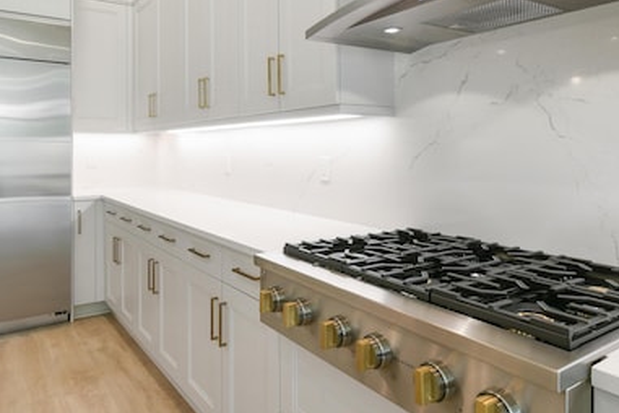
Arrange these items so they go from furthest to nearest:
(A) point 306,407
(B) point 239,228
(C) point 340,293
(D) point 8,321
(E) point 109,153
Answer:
(E) point 109,153 > (D) point 8,321 > (B) point 239,228 > (A) point 306,407 > (C) point 340,293

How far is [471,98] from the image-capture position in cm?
167

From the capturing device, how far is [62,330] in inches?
131

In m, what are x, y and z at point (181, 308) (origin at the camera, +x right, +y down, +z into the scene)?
(-0.59, 0.46, 2.28)

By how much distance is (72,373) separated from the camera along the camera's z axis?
273 centimetres

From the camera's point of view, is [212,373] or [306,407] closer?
[306,407]

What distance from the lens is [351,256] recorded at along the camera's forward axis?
1.46m

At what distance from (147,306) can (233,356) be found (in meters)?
1.06

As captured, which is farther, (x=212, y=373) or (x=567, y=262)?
(x=212, y=373)

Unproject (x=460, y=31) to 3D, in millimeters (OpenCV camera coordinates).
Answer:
(494, -575, 1578)

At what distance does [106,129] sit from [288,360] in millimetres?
2799

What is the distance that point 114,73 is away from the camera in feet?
11.9

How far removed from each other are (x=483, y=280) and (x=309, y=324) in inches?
18.1

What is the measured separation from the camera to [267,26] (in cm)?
204

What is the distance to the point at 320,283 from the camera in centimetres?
130

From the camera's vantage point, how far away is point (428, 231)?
1857mm

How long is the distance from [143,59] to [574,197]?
3020 millimetres

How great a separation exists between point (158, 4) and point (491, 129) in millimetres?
2473

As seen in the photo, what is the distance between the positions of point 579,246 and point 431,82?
2.40 feet

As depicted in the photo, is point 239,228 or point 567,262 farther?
point 239,228

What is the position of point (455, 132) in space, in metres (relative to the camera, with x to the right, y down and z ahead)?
(0.51, -0.26, 1.73)

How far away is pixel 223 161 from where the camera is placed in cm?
310

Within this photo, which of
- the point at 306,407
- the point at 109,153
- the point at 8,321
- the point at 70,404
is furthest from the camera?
the point at 109,153
